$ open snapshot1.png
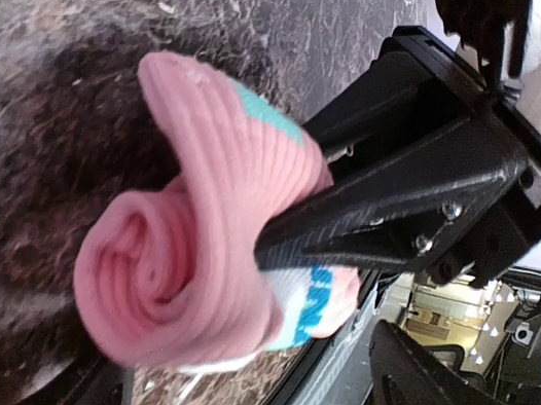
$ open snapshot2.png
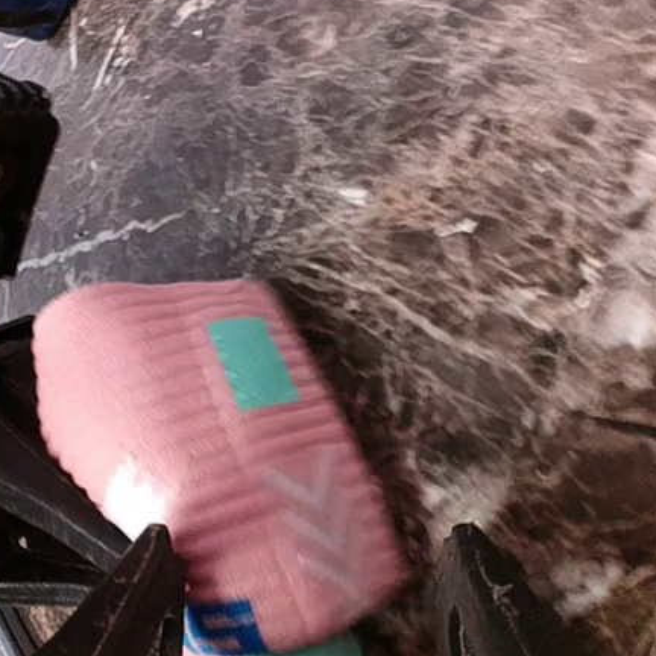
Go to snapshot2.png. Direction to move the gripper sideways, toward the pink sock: left.
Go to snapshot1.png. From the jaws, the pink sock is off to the left as seen in the photo.
